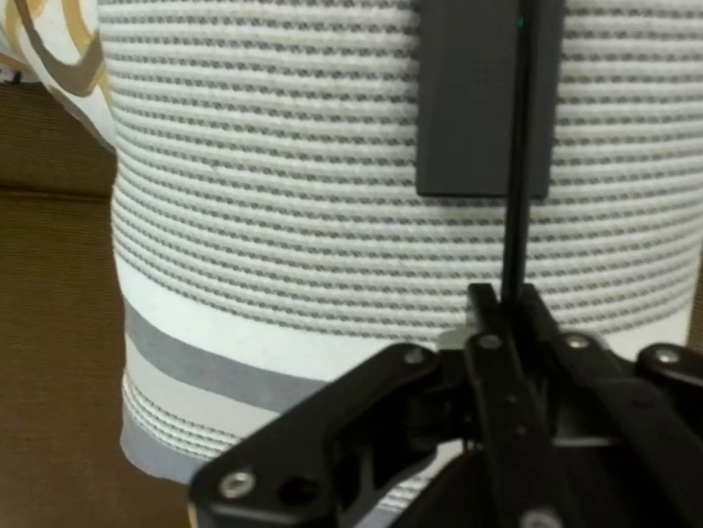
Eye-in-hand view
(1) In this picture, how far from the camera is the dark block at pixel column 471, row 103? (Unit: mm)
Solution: 173
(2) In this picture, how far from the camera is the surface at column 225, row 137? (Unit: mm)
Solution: 209
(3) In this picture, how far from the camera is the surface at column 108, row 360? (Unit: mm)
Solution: 742
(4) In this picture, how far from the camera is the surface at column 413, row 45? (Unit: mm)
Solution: 179
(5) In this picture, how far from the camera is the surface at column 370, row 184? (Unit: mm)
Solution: 197
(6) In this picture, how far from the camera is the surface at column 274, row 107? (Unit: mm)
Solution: 196
